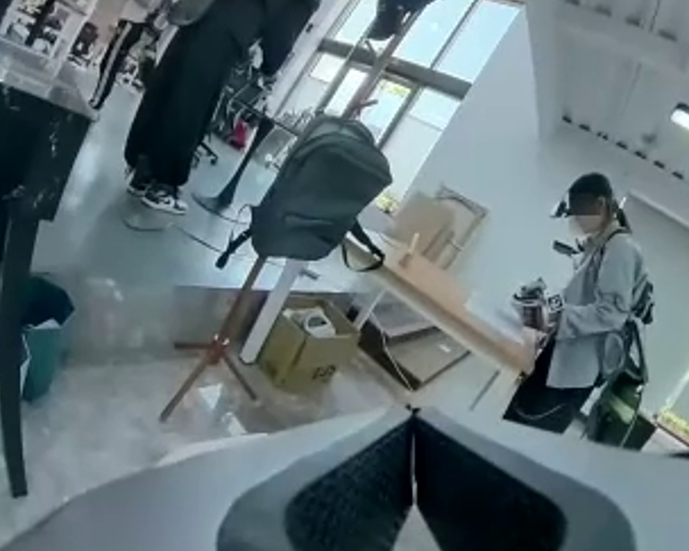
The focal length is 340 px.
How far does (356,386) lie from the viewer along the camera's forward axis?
6.214 ft

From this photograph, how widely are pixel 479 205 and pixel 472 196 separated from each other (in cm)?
16.0

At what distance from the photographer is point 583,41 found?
1920 millimetres

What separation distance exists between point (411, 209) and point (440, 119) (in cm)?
160.6

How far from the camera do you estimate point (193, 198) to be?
2261 mm

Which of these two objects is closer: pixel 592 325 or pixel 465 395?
pixel 592 325

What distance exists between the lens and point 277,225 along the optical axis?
92.4 centimetres

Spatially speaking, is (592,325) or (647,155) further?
(647,155)

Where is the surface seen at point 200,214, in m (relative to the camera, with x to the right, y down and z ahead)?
(-0.895, -0.361, 2.070)

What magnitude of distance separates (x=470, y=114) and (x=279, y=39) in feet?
10.64

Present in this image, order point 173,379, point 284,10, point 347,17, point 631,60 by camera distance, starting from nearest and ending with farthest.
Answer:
point 173,379 → point 284,10 → point 631,60 → point 347,17

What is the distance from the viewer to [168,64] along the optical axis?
1.38 meters

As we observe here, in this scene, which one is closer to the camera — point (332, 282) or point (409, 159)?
point (332, 282)

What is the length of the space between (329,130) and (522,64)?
433.7 centimetres

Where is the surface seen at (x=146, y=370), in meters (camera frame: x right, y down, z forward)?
(-0.746, 0.363, 1.231)

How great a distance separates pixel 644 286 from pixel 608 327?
0.26 meters

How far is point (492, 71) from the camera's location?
381.4cm

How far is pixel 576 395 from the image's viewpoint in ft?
3.71

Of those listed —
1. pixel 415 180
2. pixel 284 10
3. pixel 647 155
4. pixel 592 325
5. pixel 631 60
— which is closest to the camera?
pixel 592 325

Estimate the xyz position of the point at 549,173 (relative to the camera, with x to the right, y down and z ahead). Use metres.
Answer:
(2.349, -1.160, 3.356)

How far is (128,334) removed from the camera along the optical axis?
3.972 feet

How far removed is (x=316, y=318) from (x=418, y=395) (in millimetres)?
851

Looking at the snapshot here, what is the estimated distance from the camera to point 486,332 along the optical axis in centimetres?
102.0
